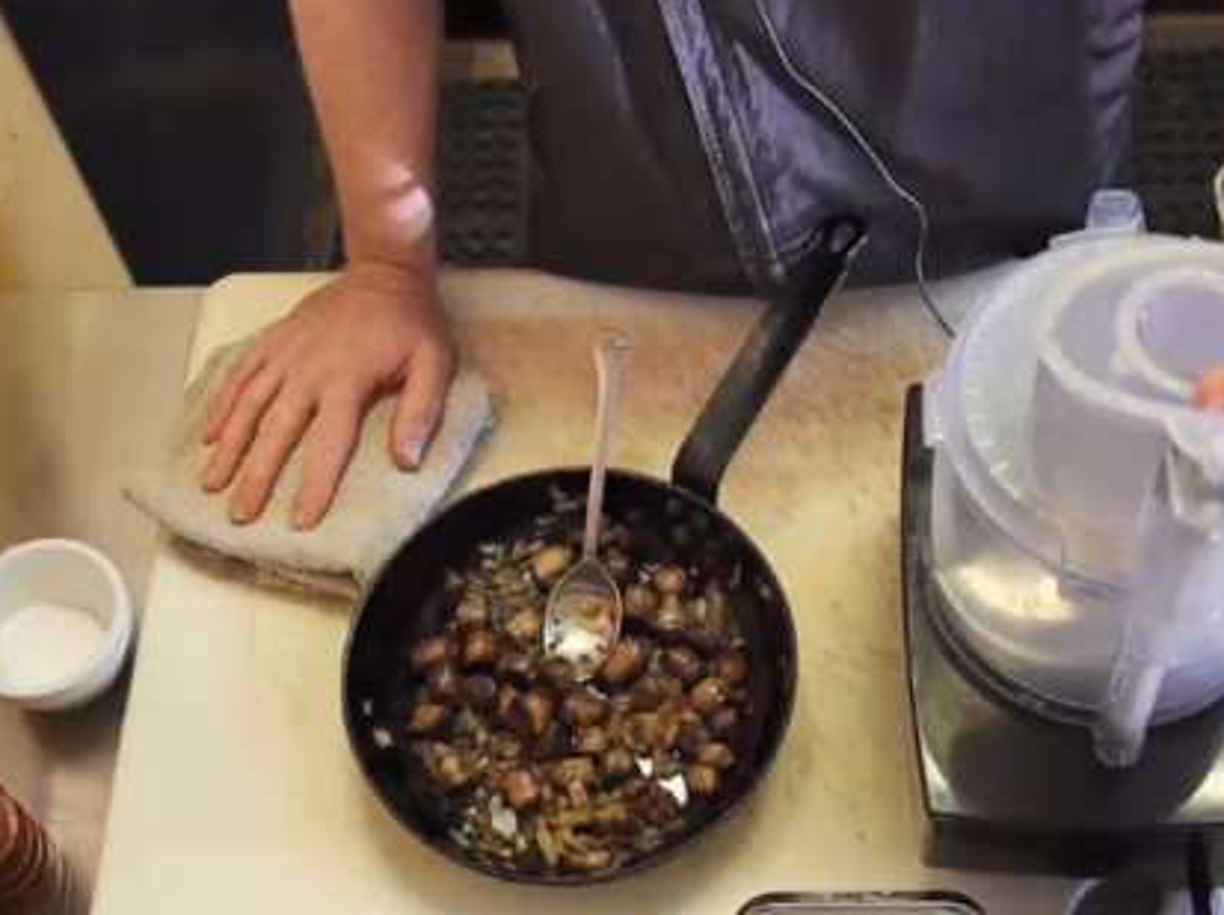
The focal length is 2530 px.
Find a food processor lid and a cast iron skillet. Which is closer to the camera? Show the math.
Food processor lid: pixel (1118, 389), depth ≈ 128.0 cm
Cast iron skillet: pixel (644, 522), depth ≈ 162.8 cm
Comparison: 128.0 < 162.8
Closer: food processor lid
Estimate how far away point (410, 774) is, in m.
1.559
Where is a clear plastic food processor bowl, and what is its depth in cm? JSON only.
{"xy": [1121, 478], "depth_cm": 131.5}
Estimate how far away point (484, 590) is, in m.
1.620
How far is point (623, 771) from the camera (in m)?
1.540
